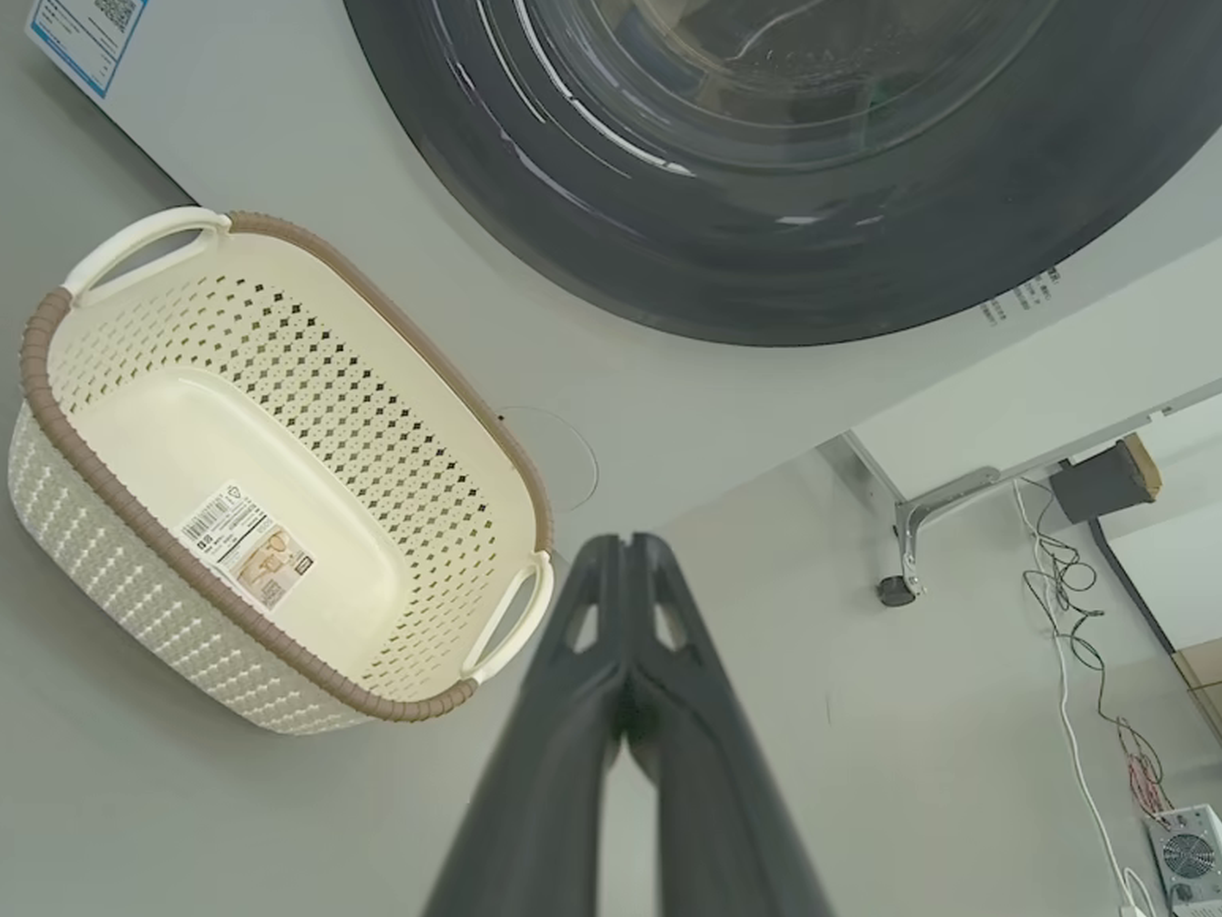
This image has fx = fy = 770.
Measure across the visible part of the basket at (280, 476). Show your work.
Real span ≈ 24.3 cm
Edge pixels: (127, 630), (422, 335)
Span in the image = √((422 − 127)² + (630 − 335)²) = 417 px
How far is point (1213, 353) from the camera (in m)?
1.113
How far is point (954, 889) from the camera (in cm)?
104.2
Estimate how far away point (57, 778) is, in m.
0.387
